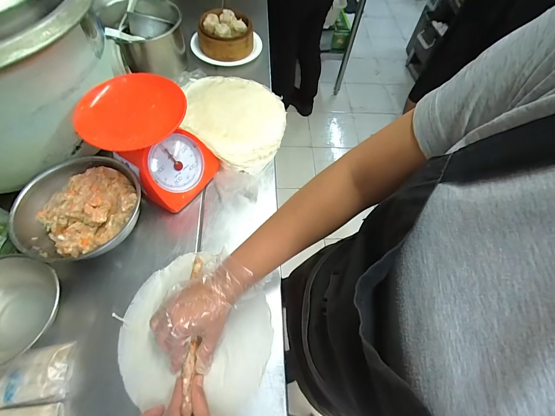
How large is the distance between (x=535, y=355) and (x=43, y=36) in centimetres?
58.1

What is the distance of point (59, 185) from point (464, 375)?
2.026 feet

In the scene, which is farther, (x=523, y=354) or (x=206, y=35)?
(x=206, y=35)

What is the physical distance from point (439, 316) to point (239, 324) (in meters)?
0.331

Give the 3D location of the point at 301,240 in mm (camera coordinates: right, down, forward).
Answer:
(31, 42, 360)

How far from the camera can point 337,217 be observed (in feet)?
1.122

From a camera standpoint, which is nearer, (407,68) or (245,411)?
(245,411)

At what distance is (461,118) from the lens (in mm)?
226

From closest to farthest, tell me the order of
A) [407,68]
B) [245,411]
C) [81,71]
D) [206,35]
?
[245,411] → [81,71] → [206,35] → [407,68]

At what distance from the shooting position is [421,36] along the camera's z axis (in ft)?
6.068

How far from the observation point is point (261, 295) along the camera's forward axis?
467mm

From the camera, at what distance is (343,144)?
5.932 ft

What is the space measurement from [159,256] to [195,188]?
0.144 m

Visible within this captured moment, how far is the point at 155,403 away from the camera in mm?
388

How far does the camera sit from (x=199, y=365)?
1.306ft

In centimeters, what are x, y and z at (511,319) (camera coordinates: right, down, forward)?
(13.0, 6.2, 15.7)

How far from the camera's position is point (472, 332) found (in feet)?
0.557

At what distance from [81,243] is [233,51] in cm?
58.5

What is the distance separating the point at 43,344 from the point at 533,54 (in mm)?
633

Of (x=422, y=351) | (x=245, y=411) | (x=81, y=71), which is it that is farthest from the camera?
(x=81, y=71)

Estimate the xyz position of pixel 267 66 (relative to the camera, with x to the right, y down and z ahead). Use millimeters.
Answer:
(-28, -384, 766)

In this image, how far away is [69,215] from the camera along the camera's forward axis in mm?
431

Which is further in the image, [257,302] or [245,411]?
[257,302]
